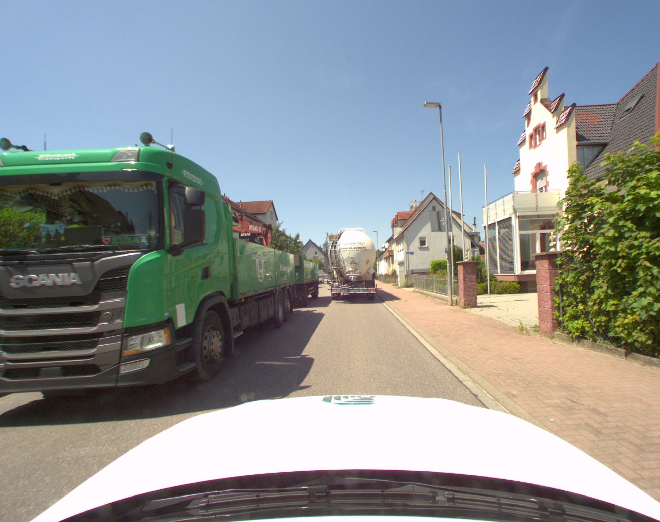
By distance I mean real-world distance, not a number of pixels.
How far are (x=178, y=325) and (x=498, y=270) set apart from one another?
64.5 ft

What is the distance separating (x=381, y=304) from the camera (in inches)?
609

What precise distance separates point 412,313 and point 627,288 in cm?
712

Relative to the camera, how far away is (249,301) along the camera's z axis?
743 cm

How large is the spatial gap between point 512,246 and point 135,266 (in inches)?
734

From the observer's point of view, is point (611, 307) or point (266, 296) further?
point (266, 296)

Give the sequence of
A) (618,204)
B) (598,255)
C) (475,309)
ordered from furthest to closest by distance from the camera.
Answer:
1. (475,309)
2. (598,255)
3. (618,204)

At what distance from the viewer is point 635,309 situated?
176 inches

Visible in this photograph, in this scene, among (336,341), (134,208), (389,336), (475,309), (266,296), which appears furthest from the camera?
(475,309)

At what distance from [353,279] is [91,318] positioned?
1266cm

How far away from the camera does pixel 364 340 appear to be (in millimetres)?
7289

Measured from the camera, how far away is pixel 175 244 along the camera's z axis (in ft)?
14.3

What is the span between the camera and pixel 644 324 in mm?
4356

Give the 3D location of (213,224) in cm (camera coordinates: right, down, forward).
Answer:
(-162, -49, 462)

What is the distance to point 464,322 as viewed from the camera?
29.2 feet

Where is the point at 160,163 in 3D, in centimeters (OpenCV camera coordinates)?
(-208, -117, 413)

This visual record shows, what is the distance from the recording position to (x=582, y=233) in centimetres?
609

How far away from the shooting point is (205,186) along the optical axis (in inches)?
201

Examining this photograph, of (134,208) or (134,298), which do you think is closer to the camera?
(134,298)

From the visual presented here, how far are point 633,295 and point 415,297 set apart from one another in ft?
43.3

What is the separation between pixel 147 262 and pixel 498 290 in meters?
17.4

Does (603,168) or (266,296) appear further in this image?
(266,296)

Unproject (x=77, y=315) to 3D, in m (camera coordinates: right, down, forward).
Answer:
(-3.24, 0.69, 4.29)
